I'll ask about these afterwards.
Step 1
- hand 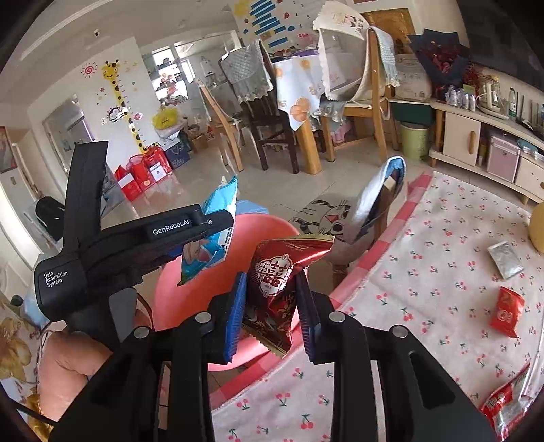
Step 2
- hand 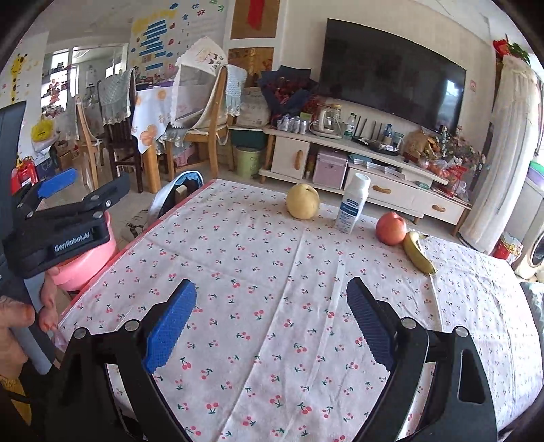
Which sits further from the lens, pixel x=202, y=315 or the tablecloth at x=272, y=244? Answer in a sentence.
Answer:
That's the tablecloth at x=272, y=244.
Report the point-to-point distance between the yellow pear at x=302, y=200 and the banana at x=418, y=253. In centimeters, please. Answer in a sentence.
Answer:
My estimate is 29.6 centimeters.
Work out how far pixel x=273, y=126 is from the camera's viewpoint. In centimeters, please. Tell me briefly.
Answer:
143.0 centimeters from the camera.
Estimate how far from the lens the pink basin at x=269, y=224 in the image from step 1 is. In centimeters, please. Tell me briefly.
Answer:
Roughly 30.5 centimeters from the viewpoint.
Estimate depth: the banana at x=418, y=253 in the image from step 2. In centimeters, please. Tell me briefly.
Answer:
Roughly 38.6 centimeters from the viewpoint.
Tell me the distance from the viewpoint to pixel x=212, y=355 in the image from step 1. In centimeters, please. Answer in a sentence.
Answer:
The camera is 6.3 centimeters from pixel x=212, y=355 in the image from step 1.
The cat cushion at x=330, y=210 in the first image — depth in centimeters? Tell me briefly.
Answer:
64.2 centimeters or so.
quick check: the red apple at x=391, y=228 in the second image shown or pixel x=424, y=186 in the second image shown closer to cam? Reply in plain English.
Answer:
The red apple at x=391, y=228 in the second image shown, by the look of it.
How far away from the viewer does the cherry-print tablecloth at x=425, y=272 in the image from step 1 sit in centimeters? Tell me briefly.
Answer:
About 20.7 centimeters.
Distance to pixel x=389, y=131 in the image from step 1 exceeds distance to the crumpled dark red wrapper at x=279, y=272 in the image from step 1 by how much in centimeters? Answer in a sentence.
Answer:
It's 117.7 centimeters farther away.
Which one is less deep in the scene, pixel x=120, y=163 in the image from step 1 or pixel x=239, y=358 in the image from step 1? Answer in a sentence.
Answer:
I'd say pixel x=239, y=358 in the image from step 1.
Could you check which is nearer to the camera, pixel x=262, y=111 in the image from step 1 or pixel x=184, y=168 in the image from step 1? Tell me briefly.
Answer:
Closer: pixel x=262, y=111 in the image from step 1
